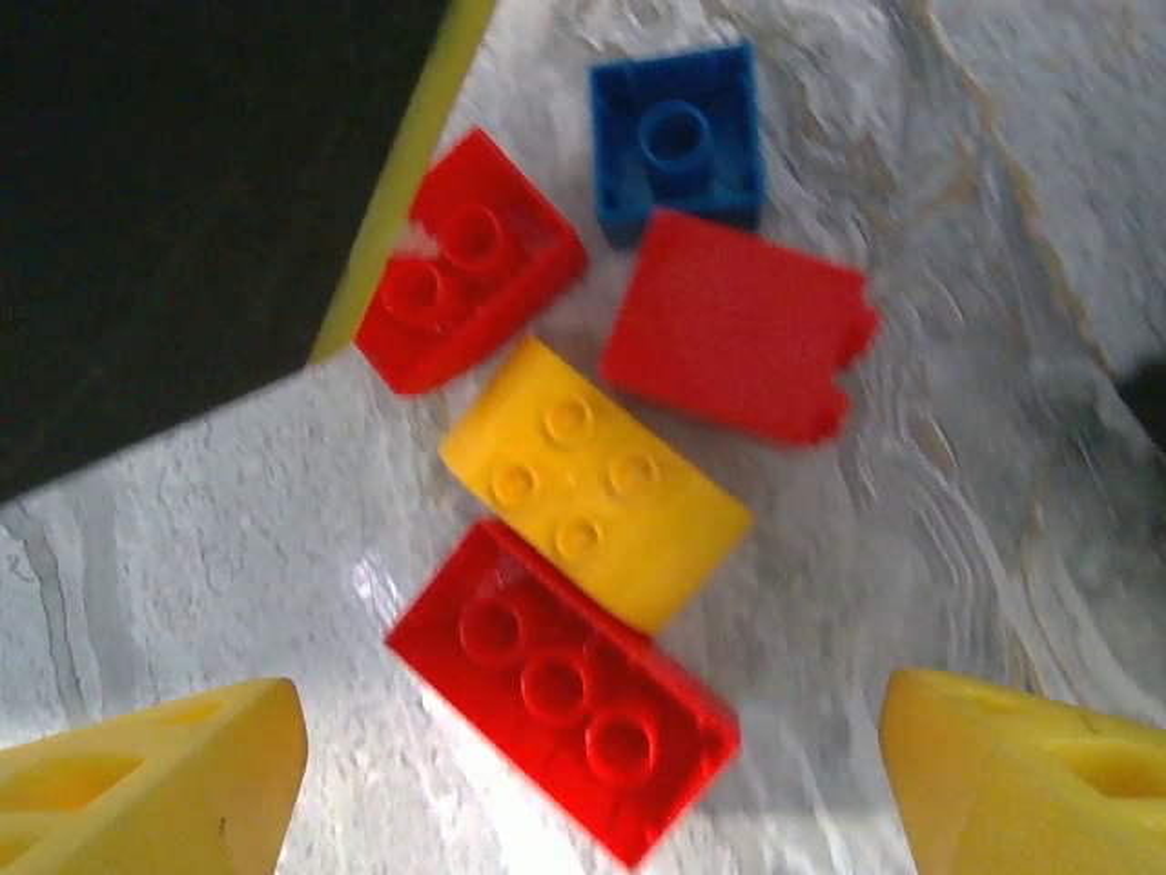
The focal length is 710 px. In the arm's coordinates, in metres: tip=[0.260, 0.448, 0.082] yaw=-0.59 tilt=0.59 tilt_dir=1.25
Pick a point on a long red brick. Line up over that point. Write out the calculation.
Long red brick: at (567, 684)
Where the gripper would land: (630, 654)
Gap right in the image ≈ -0.013 m
Gap up in the image ≈ -0.006 m
Image right, in the arm's axes = (cos(yaw), sin(yaw)) = (cos(-0.59), sin(-0.59)) = (0.831, -0.556)
Image up, in the arm's axes = (-sin(yaw), cos(yaw)) = (0.556, 0.831)
Move = gap right * image right + gap up * image up = -0.013 * (0.831, -0.556) + (-0.006) * (0.556, 0.831) = (-0.014, 0.002) m
New position = tip + move = (0.260, 0.448) + (-0.014, 0.002) = (0.246, 0.450) m
Distance to move = sqrt((-0.014)^2 + 0.002^2) = 0.014 m
Lined up before the move (within 0.02 m)? 0.014 < 0.02, so yes
